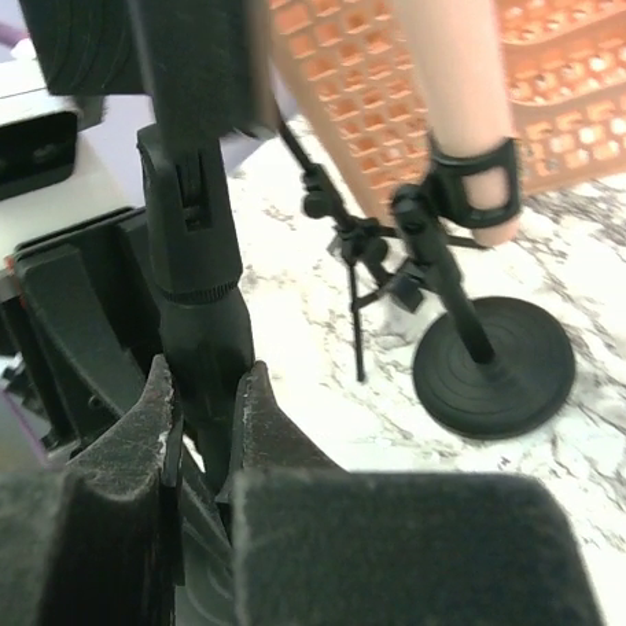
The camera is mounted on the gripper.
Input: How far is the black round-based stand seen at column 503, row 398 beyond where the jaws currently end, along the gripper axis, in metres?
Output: 0.10
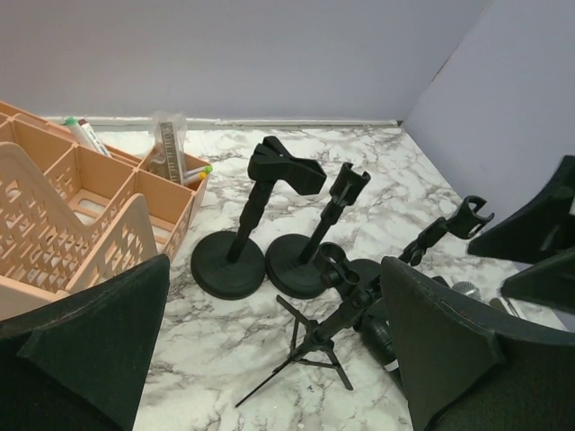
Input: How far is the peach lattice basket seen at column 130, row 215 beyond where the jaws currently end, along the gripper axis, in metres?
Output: 0.06
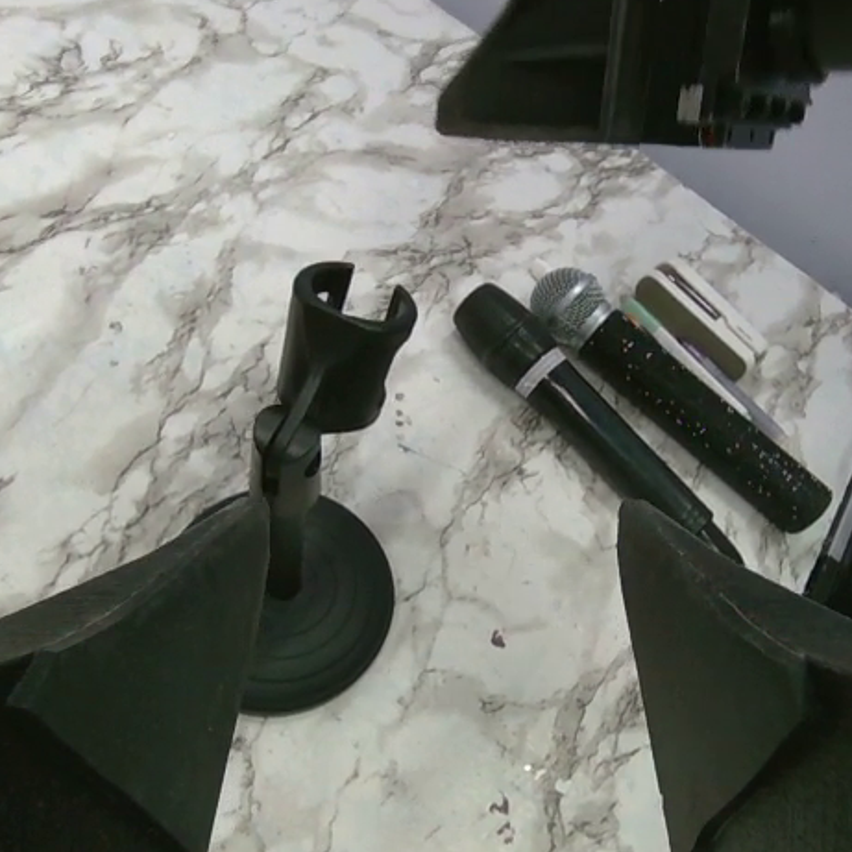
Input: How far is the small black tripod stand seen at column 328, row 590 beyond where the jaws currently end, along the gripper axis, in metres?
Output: 0.08
